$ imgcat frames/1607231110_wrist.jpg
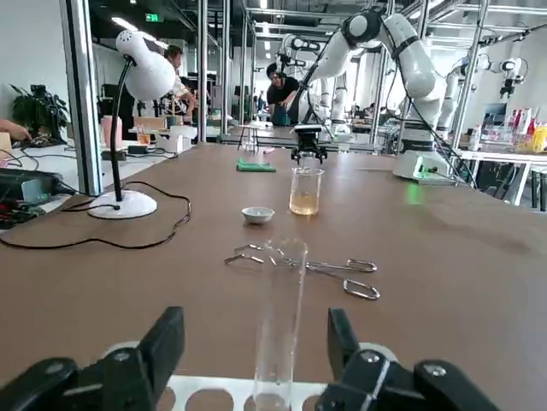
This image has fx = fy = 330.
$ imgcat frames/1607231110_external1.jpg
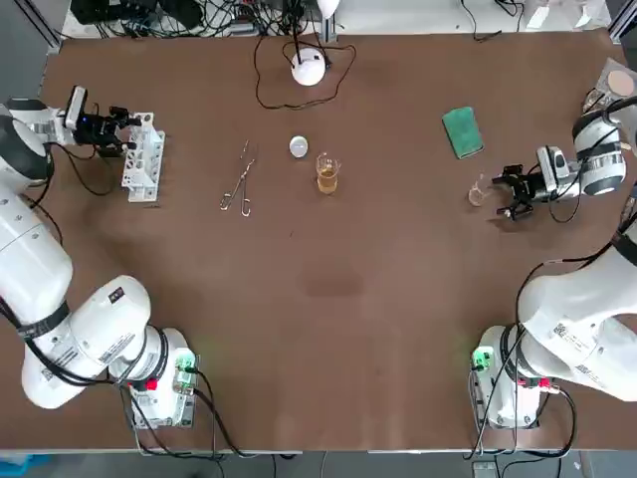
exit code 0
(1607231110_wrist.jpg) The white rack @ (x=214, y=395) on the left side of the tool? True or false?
True

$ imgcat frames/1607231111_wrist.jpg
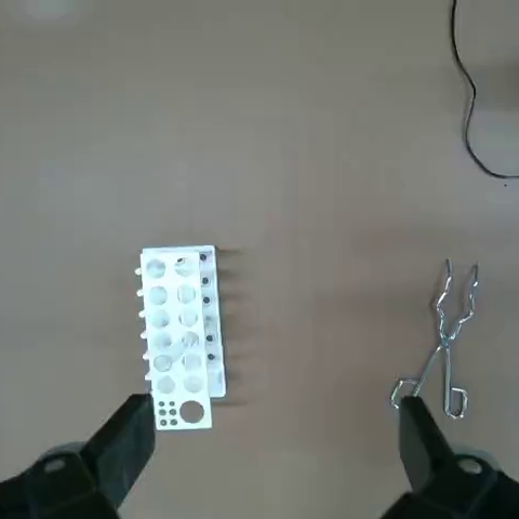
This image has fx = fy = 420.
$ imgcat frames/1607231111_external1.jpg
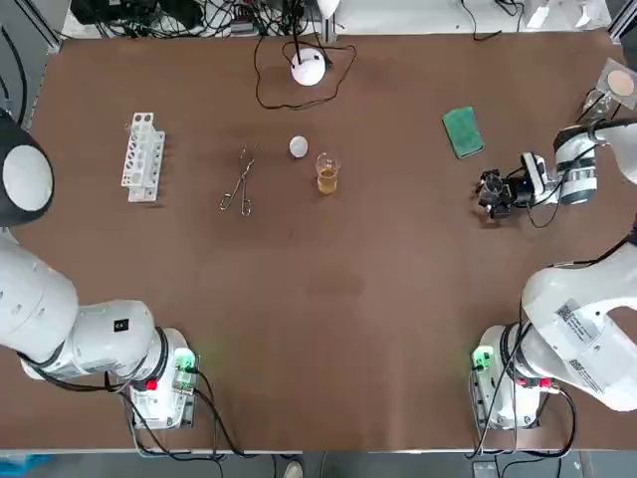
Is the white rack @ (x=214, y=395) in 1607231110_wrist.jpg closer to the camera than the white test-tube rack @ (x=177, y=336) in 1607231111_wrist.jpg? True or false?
True

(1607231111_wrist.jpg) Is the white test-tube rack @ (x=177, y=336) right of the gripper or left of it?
left

